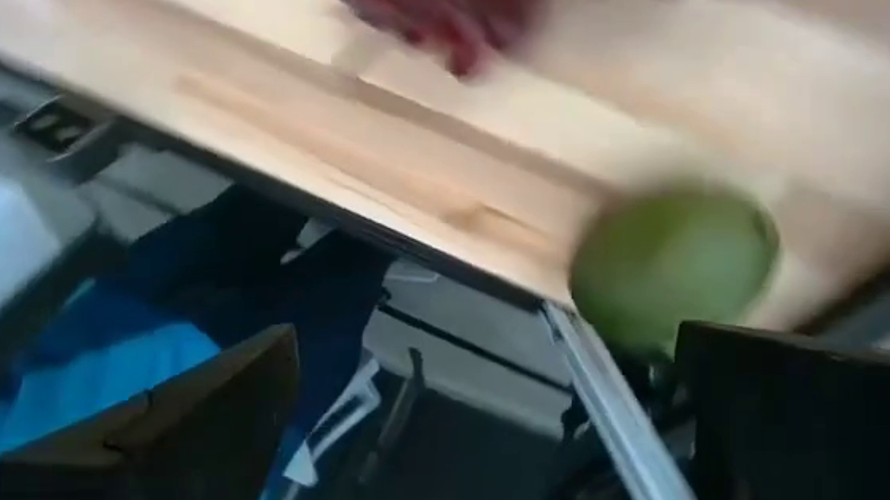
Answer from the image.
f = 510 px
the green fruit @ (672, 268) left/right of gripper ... Right.
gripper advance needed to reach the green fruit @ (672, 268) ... 3.3 inches.
